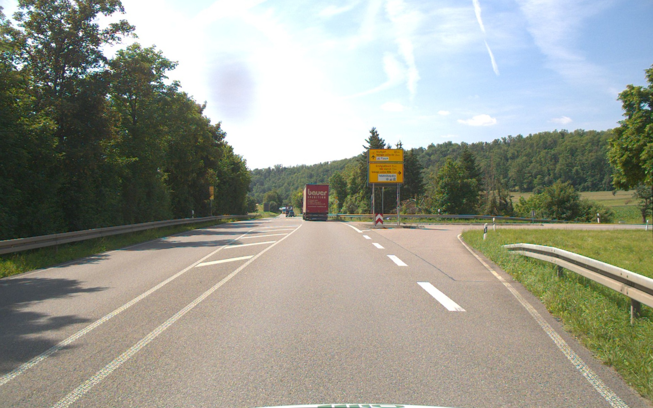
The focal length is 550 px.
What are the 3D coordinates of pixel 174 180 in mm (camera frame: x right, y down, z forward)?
(-12497, -1531, 43717)

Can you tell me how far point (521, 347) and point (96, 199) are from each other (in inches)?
861

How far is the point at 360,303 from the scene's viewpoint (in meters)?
8.50

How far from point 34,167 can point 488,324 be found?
1853 centimetres

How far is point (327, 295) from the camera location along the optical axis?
9121mm

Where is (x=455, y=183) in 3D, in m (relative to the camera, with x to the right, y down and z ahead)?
(14.63, -2.00, 64.87)

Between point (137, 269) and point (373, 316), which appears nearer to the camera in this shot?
point (373, 316)

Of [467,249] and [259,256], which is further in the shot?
[467,249]

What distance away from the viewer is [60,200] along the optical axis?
73.5ft

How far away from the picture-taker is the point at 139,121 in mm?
34206

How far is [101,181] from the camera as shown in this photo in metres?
26.5

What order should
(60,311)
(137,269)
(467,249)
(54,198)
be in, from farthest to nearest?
1. (54,198)
2. (467,249)
3. (137,269)
4. (60,311)

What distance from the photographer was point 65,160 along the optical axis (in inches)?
879

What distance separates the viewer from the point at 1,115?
17374 mm

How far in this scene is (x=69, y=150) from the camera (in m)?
22.0

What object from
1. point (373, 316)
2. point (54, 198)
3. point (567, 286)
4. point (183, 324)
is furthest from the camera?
point (54, 198)

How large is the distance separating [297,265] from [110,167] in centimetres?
1833

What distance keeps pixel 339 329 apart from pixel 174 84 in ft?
95.7

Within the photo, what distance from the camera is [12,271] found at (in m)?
13.3

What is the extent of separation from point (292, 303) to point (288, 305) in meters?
0.18

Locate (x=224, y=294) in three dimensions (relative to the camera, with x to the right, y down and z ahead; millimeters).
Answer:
(-1797, 1499, 9205)

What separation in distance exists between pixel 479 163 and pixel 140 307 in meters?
73.7
